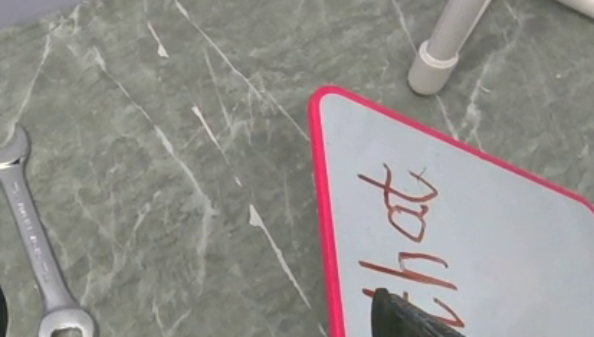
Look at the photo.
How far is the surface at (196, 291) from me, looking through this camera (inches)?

around 18.6 inches

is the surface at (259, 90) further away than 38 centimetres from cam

yes

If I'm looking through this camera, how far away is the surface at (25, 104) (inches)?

around 21.2 inches

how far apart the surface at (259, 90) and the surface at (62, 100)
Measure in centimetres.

around 18.0 centimetres

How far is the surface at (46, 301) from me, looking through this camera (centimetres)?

around 44.4 centimetres

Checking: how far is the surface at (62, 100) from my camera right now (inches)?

around 21.5 inches

